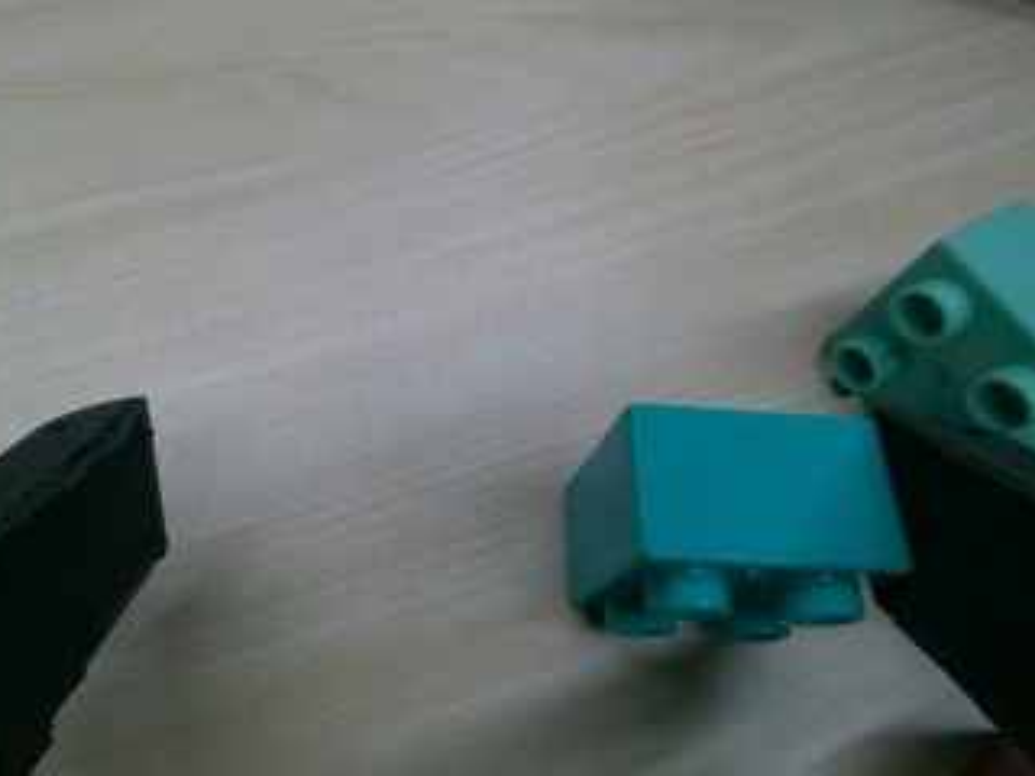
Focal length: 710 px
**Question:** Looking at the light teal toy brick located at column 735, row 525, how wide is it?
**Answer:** 1.7 inches

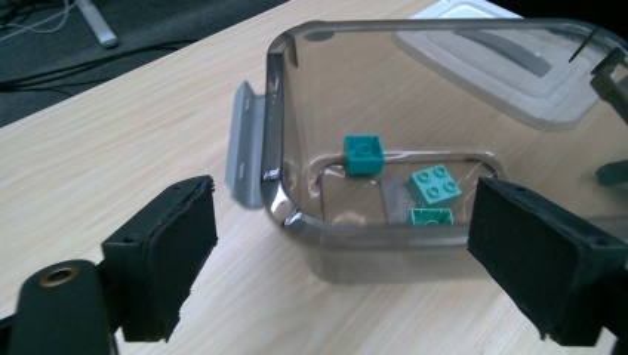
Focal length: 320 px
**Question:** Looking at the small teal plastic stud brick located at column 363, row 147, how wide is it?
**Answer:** 1.3 inches

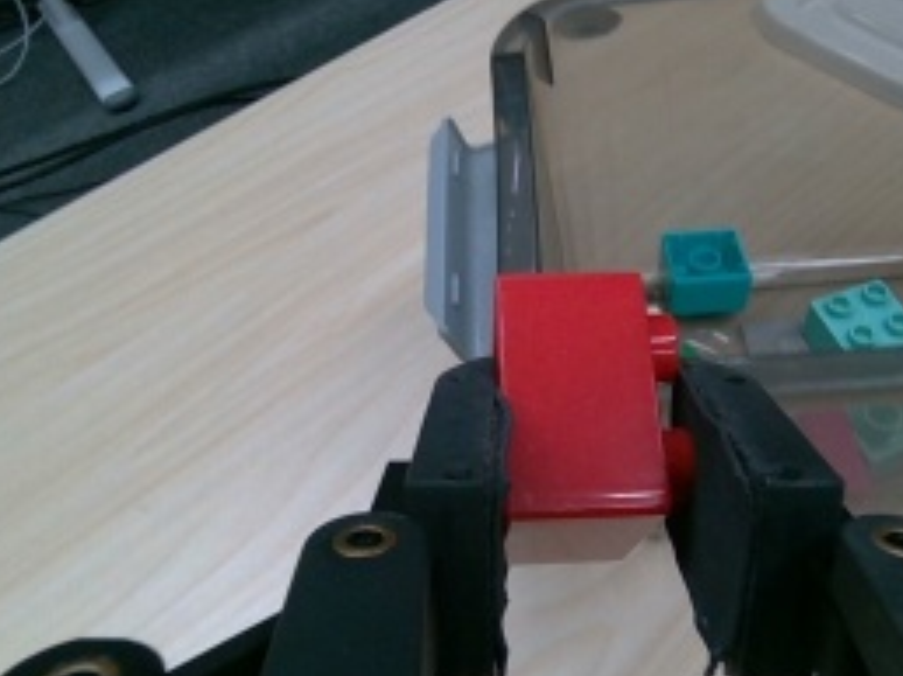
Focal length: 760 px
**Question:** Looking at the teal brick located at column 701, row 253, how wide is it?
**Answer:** 1.4 inches

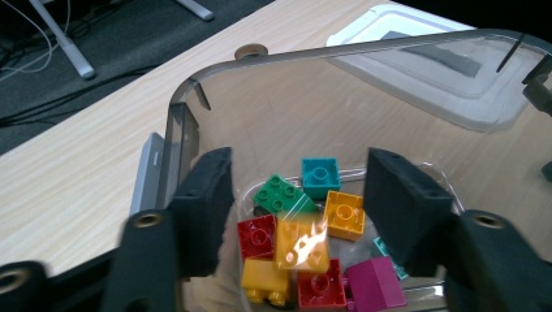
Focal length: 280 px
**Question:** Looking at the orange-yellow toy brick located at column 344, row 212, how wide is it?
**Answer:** 1.2 inches

